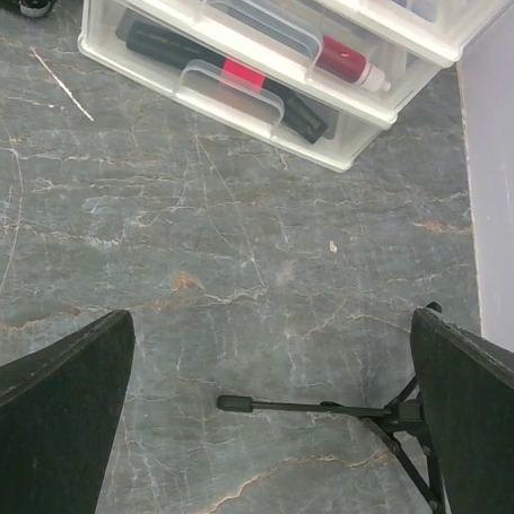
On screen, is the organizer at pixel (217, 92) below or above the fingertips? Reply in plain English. In the shot, the organizer at pixel (217, 92) is above the fingertips.
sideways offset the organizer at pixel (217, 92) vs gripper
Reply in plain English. That's 1.7 inches to the left.
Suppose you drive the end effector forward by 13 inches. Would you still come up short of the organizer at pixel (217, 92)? No.
